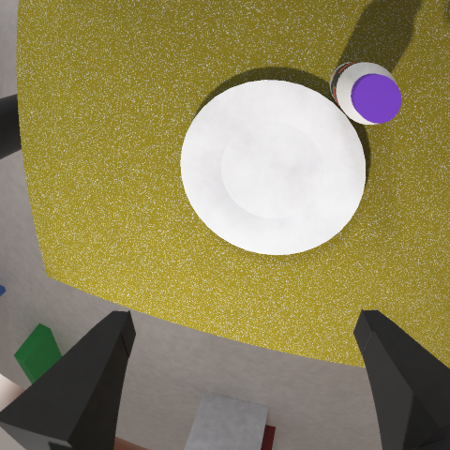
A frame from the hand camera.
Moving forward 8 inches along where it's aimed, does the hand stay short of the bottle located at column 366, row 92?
no
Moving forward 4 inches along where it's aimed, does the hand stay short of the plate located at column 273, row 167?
yes
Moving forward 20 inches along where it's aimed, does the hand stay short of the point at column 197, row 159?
no
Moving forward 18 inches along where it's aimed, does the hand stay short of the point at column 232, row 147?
no
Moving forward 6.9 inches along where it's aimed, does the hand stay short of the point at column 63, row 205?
yes
